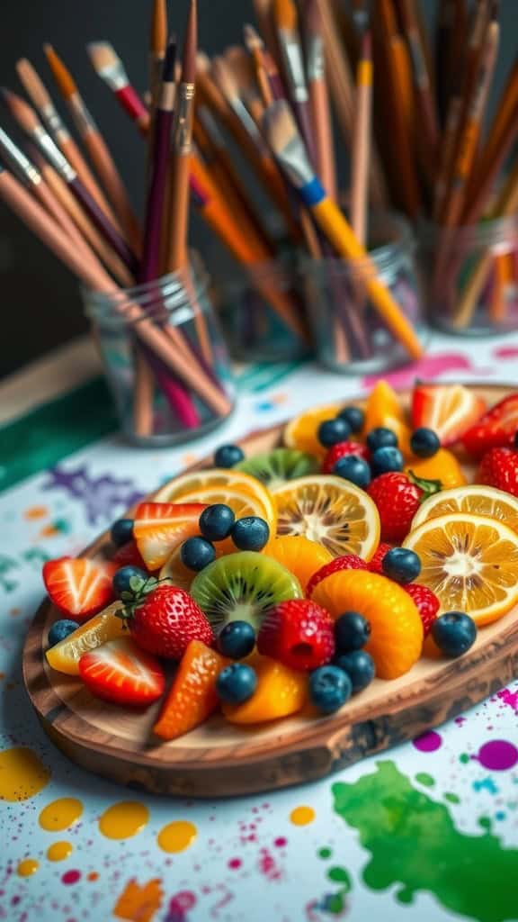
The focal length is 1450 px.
Distance of the kiwi slice located at column 243, row 588 from camera < 0.3 metres? Reply YES or NO.
NO.
Distance of the paintbrush located at column 333, row 221 from camera < 0.4 metres? Reply YES or NO.
NO.
Distance of the jar filled with brushes located at column 164, row 357 from camera < 1 metre? Reply YES or NO.
YES.
Distance of the mandarin orange segment located at column 380, row 616 from camera < 1 metre? Reply YES or NO.
YES.
Distance of the spot at pixel column 438, row 56 from camera < 1.9 metres? Reply YES or NO.
YES.
